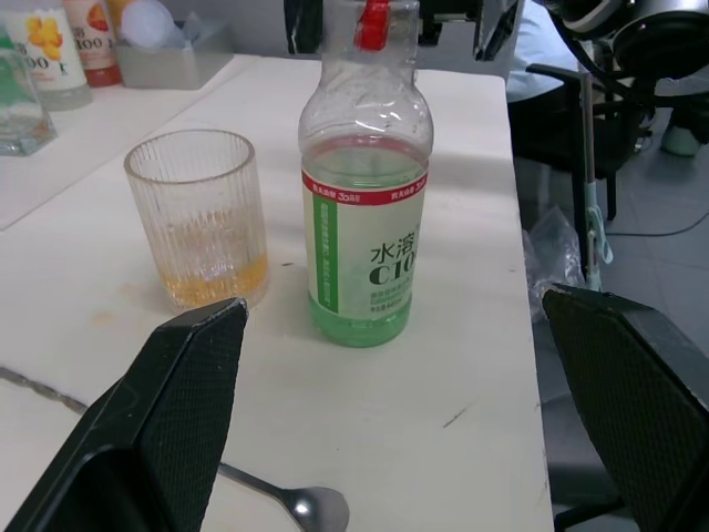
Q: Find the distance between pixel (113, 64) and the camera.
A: Roughly 57.5 cm.
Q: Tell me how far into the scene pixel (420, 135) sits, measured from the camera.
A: The camera is 18.9 cm from pixel (420, 135).
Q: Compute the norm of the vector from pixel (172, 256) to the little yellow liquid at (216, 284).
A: roughly 2.9 cm
